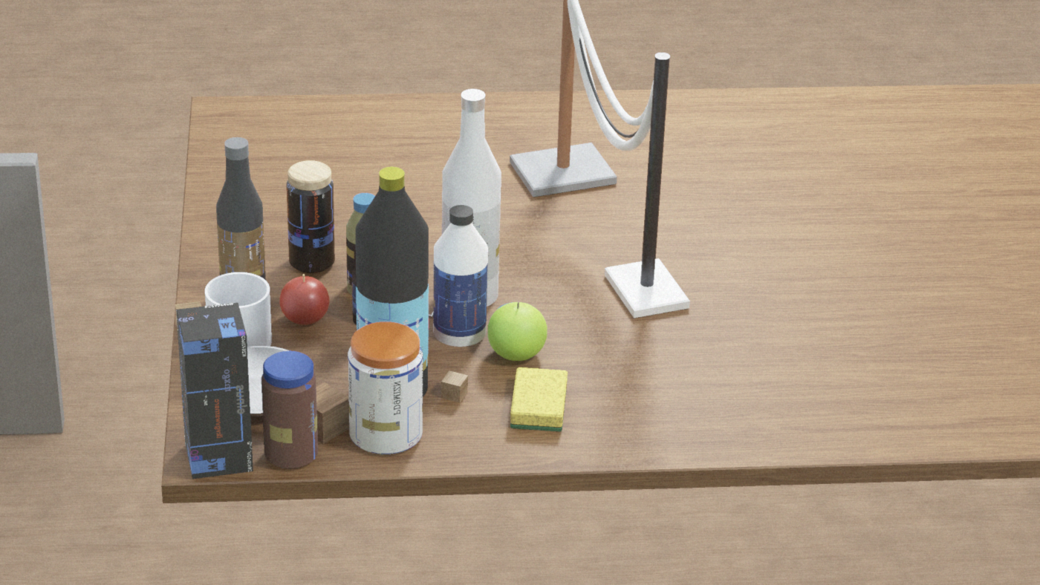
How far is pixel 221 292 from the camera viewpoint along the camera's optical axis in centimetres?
297.7

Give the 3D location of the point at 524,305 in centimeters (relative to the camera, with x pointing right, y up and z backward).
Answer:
(0.6, -1.7, -294.7)

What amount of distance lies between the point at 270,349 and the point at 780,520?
1.463 metres

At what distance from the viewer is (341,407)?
110.47 inches

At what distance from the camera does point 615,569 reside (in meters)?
3.997

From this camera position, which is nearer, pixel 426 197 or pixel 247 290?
pixel 247 290

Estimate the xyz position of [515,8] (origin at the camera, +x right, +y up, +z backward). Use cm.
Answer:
(-1.0, 70.8, -577.8)

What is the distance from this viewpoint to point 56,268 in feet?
15.550

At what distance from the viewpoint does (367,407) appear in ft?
9.030

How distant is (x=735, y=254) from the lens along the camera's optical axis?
319.0 centimetres

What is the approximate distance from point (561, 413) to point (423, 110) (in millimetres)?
820

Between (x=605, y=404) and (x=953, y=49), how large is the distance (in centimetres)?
301.6

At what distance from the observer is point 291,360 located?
2720mm

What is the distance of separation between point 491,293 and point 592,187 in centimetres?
33.5

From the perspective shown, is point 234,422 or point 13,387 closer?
point 234,422

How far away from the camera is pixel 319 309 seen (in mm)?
2992

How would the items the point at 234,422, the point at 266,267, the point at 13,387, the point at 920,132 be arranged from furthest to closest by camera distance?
1. the point at 13,387
2. the point at 920,132
3. the point at 266,267
4. the point at 234,422
